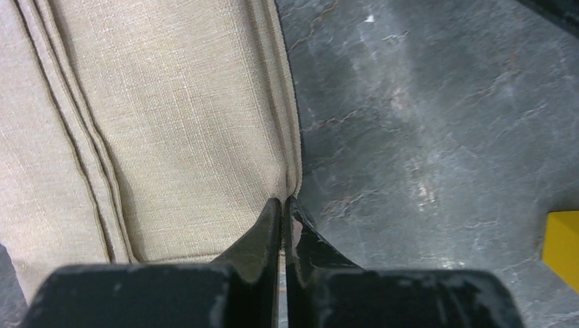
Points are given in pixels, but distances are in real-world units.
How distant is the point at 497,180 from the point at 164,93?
15.0 centimetres

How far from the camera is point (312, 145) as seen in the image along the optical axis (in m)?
0.14

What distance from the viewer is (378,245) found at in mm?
155

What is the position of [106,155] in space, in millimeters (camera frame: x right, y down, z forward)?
(-88, -4, 150)

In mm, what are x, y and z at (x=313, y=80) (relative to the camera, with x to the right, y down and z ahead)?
(10, -35, 133)

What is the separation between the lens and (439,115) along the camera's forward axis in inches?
5.20

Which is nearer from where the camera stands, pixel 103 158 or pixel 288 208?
pixel 288 208

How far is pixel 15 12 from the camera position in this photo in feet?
0.43

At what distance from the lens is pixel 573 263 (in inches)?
5.03

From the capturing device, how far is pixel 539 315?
0.518 feet

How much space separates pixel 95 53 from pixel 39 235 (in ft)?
0.35

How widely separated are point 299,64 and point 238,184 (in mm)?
61

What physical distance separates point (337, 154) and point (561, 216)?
0.10m

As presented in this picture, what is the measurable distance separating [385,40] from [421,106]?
0.03m

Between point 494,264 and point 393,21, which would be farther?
point 494,264

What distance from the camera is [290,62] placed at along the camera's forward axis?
0.432ft

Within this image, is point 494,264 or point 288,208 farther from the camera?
point 494,264

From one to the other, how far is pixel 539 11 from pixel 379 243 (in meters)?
0.11

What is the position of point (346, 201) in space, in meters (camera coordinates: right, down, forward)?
(0.027, 0.018, 0.150)

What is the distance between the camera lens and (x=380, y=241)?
0.507 feet

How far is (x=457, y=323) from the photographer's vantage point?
0.098 ft
